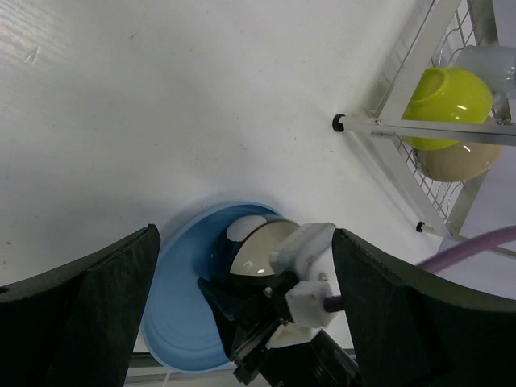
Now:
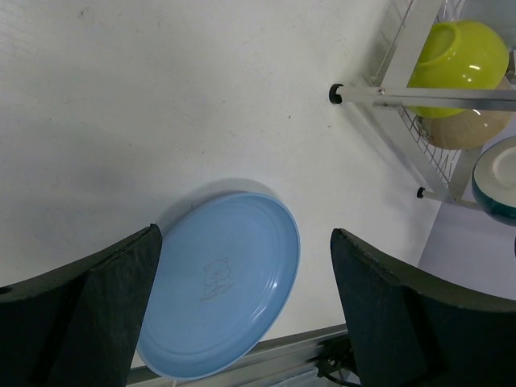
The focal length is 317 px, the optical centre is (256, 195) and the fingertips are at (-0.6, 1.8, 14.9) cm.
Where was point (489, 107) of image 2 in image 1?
[476, 140]
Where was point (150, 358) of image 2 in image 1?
[154, 347]
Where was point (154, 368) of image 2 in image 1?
[157, 357]
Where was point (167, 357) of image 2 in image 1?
[169, 350]
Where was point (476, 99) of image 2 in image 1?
[462, 132]
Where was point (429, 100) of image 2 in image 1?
[420, 131]
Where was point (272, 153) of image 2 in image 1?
[278, 169]
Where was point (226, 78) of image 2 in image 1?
[242, 99]
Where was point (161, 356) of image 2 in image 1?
[164, 348]
